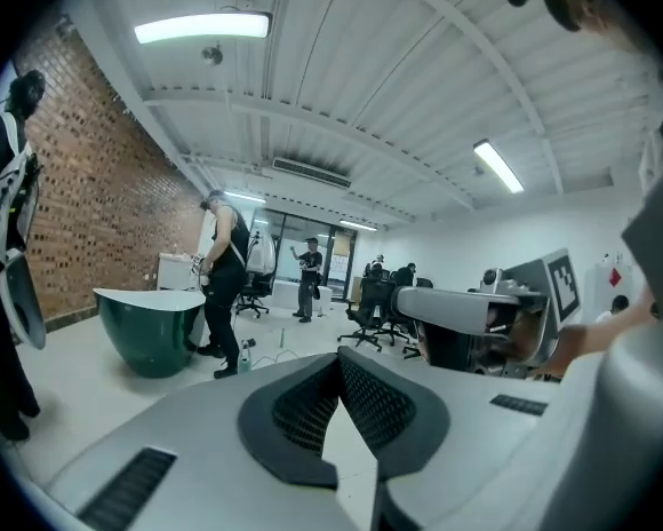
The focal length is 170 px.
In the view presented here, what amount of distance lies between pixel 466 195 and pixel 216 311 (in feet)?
13.663

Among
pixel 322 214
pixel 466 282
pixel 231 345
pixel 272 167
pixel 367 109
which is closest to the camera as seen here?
pixel 231 345

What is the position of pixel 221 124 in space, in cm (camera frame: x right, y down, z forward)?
(-160.3, -203.0, 182.5)

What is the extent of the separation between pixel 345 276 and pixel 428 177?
11.990ft

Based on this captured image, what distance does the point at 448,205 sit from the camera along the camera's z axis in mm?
3320

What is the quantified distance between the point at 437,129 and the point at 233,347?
312.9 centimetres

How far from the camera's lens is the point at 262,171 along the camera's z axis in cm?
270.6

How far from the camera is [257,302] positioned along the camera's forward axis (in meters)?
3.440

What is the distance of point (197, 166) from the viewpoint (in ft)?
8.472

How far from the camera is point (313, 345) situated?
219.4 cm

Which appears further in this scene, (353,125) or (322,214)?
(322,214)

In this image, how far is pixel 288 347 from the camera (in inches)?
78.07

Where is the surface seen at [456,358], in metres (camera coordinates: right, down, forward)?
(0.125, 0.094, 0.137)

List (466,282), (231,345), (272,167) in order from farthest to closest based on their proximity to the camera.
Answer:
(466,282)
(272,167)
(231,345)

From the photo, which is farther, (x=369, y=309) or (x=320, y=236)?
(x=320, y=236)

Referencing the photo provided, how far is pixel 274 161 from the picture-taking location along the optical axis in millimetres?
2435

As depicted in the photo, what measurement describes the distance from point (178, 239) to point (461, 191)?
5.721 m

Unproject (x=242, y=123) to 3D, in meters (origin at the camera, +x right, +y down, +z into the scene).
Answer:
(-1.258, -1.999, 1.865)

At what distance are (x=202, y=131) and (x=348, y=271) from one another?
484.6 centimetres

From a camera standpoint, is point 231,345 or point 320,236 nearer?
point 231,345

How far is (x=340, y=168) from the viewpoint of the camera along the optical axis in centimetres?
292.2

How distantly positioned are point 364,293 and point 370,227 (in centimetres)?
337.0

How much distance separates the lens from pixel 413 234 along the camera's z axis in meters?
4.437
